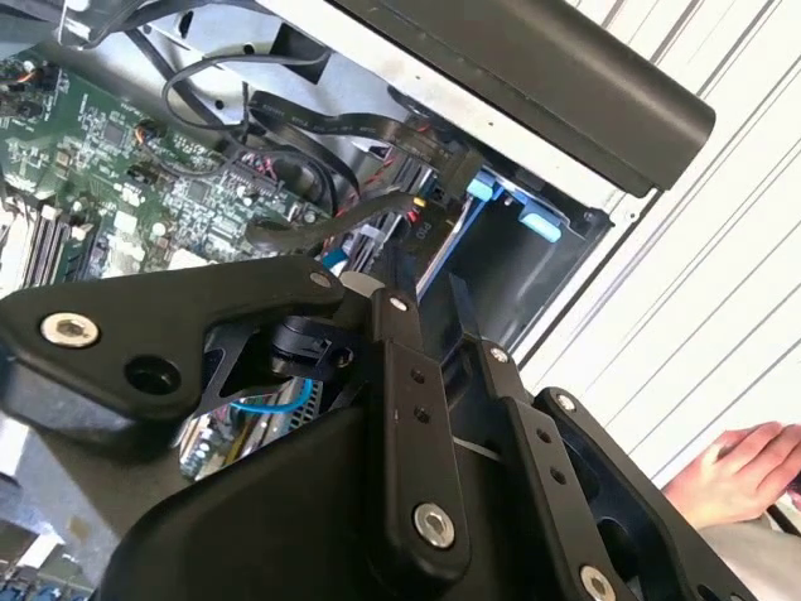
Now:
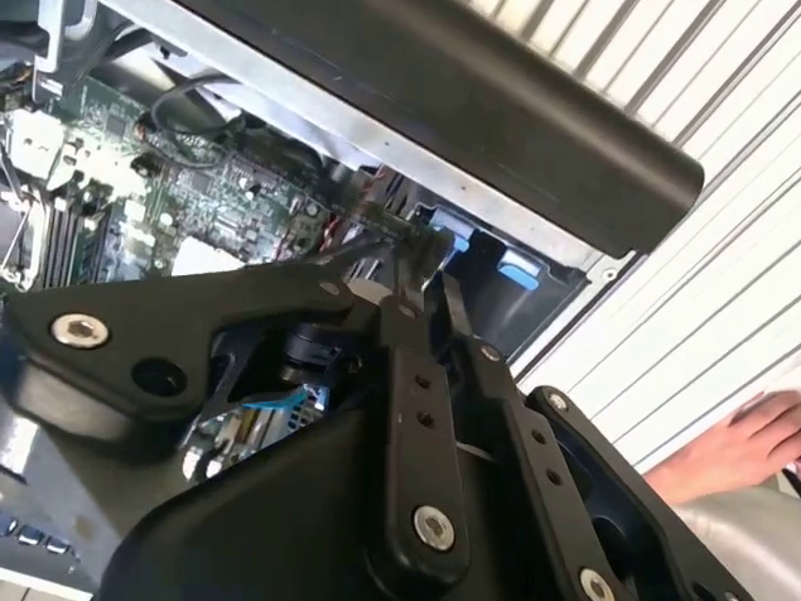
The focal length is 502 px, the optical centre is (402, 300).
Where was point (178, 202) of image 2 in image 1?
[172, 213]
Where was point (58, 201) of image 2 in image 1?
[46, 209]
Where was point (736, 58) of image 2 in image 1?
[705, 71]
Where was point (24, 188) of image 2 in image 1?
[9, 200]
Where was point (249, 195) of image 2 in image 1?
[247, 201]
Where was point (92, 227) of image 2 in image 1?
[80, 237]
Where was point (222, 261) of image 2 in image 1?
hidden
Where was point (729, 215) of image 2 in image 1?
[711, 221]
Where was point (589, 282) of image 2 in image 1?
[612, 225]
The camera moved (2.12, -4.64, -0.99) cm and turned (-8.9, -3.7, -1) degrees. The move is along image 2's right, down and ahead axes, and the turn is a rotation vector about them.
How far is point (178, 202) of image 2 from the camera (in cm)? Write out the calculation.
In image 1: (172, 213)
Lens distortion: small
Corrected for the turn = (172, 213) rotated by (8.9, 3.7, 1) degrees = (204, 130)
Disparity in y = 130 − 202 = -72 px
Pixels from centre = 130 − 300 = -170 px
Depth = (focal length × move down − pixels from centre × move ahead) / disparity = (502 × (-4.64) − (-170) × (-0.99)) / (-72) = (-2329.28 − 168.3) / (-72) = -2497.58 / (-72) = 34.7 cm
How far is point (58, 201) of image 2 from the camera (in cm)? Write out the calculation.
In image 1: (46, 209)
Lens distortion: small
Corrected for the turn = (46, 209) rotated by (8.9, 3.7, 1) degrees = (82, 125)
Disparity in y = 125 − 201 = -76 px
Pixels from centre = 125 − 300 = -175 px
Depth = (focal length × move down − pixels from centre × move ahead) / disparity = (502 × (-4.64) − (-175) × (-0.99)) / (-76) = (-2329.28 − 173.25) / (-76) = -2502.53 / (-76) = 32.9 cm
